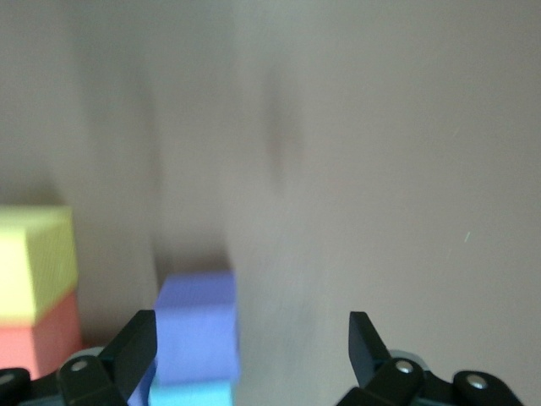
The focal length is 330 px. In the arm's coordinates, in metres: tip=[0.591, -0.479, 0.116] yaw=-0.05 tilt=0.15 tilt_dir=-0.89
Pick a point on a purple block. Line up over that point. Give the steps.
Purple block: at (196, 306)
Spot straight below the gripper: (247, 251)
Offset right in the picture ≈ -0.036 m
Offset up in the picture ≈ -0.016 m
Picture right, in the arm's axes = (cos(yaw), sin(yaw)) = (cos(-0.05), sin(-0.05)) = (0.999, -0.050)
Picture up, in the arm's axes = (-sin(yaw), cos(yaw)) = (0.050, 0.999)
Move = offset right × picture right + offset up × picture up = -0.036 × (0.999, -0.050) + (-0.016) × (0.050, 0.999) = (-0.037, -0.014) m
Target = tip + move = (0.591, -0.479) + (-0.037, -0.014) = (0.554, -0.493) m
Distance to move = √((-0.037)² + (-0.014)²) = 0.040 m
Lined up before the move (within 0.02 m)? 0.040 ≥ 0.02, so no
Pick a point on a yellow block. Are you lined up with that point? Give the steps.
Yellow block: at (38, 262)
Spot straight below the gripper: (247, 251)
Offset right in the picture ≈ -0.145 m
Offset up in the picture ≈ 0.014 m, after correcting for the viewing angle (in raw pixels, the point is below the landing spot)
Picture right, in the arm's axes = (cos(yaw), sin(yaw)) = (cos(-0.05), sin(-0.05)) = (0.999, -0.050)
Picture up, in the arm's axes = (-sin(yaw), cos(yaw)) = (0.050, 0.999)
Move = offset right × picture right + offset up × picture up = -0.145 × (0.999, -0.050) + 0.014 × (0.050, 0.999) = (-0.144, 0.021) m
Target = tip + move = (0.591, -0.479) + (-0.144, 0.021) = (0.447, -0.458) m
Distance to move = √((-0.144)² + 0.021²) = 0.146 m
Lined up (within 0.02 m)? 0.146 ≥ 0.02, so no
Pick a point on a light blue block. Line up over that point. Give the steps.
Light blue block: at (209, 393)
Spot straight below the gripper: (247, 251)
Offset right in the picture ≈ -0.030 m
Offset up in the picture ≈ -0.076 m
Picture right, in the arm's axes = (cos(yaw), sin(yaw)) = (cos(-0.05), sin(-0.05)) = (0.999, -0.050)
Picture up, in the arm's axes = (-sin(yaw), cos(yaw)) = (0.050, 0.999)
Move = offset right × picture right + offset up × picture up = -0.030 × (0.999, -0.050) + (-0.076) × (0.050, 0.999) = (-0.034, -0.074) m
Target = tip + move = (0.591, -0.479) + (-0.034, -0.074) = (0.557, -0.553) m
Distance to move = √((-0.034)² + (-0.074)²) = 0.081 m
Lined up before the move (within 0.02 m)? 0.081 ≥ 0.02, so no
